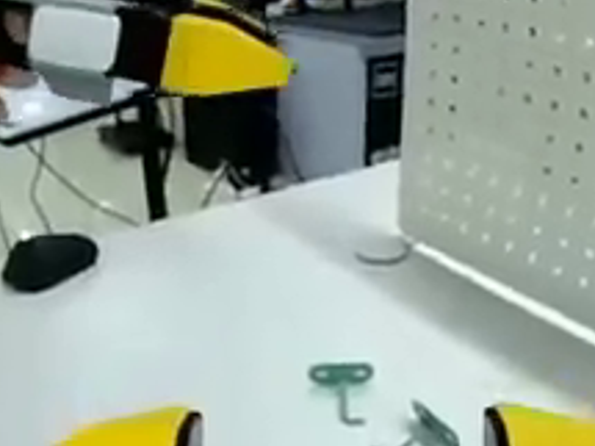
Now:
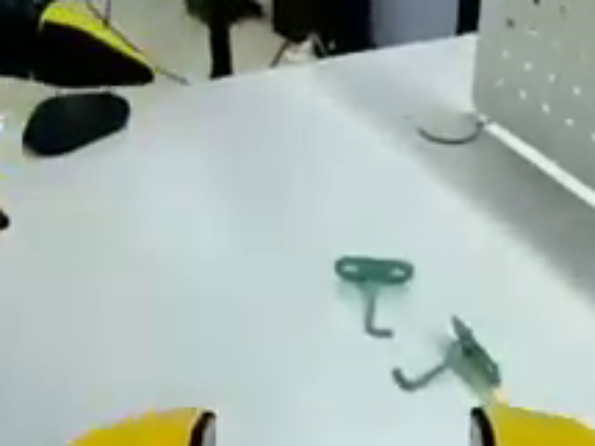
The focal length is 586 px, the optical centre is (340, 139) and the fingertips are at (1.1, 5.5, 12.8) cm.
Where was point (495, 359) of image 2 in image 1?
[454, 429]
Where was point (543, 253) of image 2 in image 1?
[480, 346]
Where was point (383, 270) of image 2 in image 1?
[348, 372]
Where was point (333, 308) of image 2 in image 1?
[310, 406]
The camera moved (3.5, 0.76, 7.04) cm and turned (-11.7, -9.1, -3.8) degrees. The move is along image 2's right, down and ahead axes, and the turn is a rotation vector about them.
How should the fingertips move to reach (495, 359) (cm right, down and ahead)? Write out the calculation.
Same point in image 1: (454, 429)
Lens distortion: too large to triangulate
Depth by eye ≈ 27.8 cm
Right of the camera ≈ 7.9 cm
Down from the camera ≈ 11.3 cm
From the fingertips = (right, down, depth) − fingertips = (7.9, 11.3, 27.8) − (1.1, 5.5, 12.8) = (6.8, 5.8, 15.0) cm
Between the fingers? no
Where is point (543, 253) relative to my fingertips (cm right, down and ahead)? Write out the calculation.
Same point in image 1: (480, 346)
Lens distortion: too large to triangulate
Depth by eye ≈ 35.3 cm
Right of the camera ≈ 12.9 cm
Down from the camera ≈ 7.3 cm
From the fingertips = (right, down, depth) − fingertips = (12.9, 7.3, 35.3) − (1.1, 5.5, 12.8) = (11.8, 1.8, 22.5) cm
Between the fingers? no
